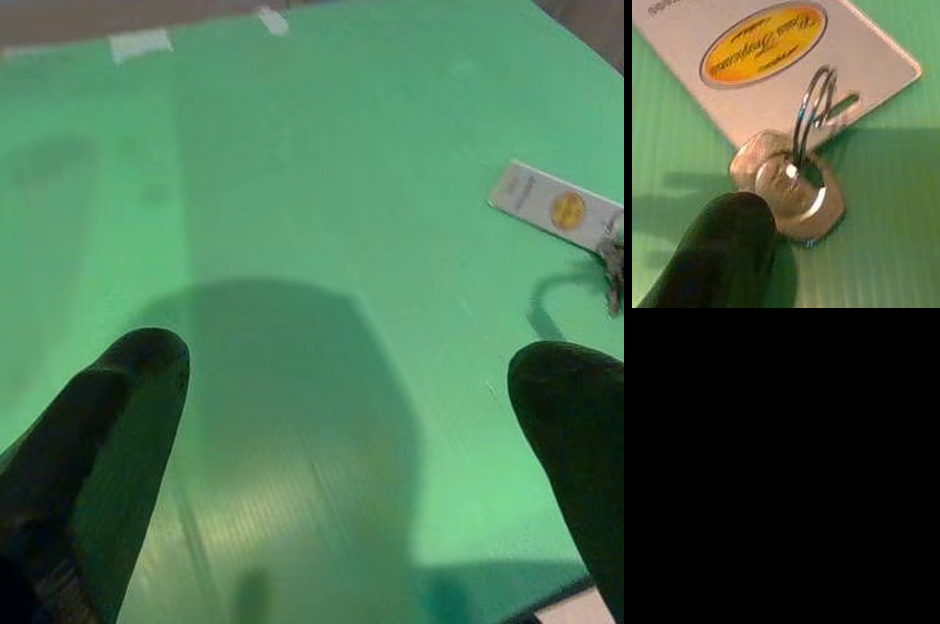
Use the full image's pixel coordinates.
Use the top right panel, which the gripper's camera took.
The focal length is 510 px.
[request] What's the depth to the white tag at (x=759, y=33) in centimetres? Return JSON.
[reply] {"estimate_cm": 14.1}
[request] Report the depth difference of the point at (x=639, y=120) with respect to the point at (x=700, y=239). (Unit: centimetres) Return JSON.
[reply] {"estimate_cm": 5.3}
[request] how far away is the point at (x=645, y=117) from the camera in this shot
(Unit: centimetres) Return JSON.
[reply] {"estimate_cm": 13.6}
